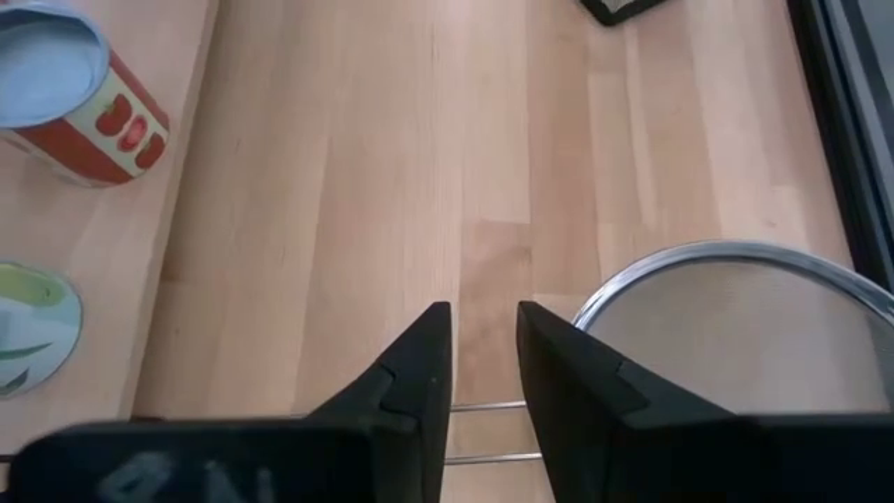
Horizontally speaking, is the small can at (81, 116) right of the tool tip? no
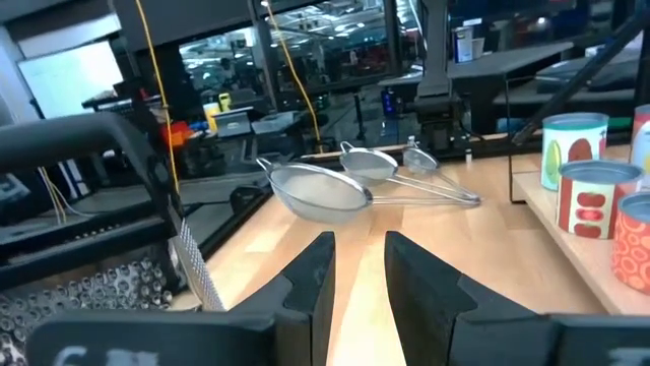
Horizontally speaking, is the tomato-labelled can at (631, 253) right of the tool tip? yes
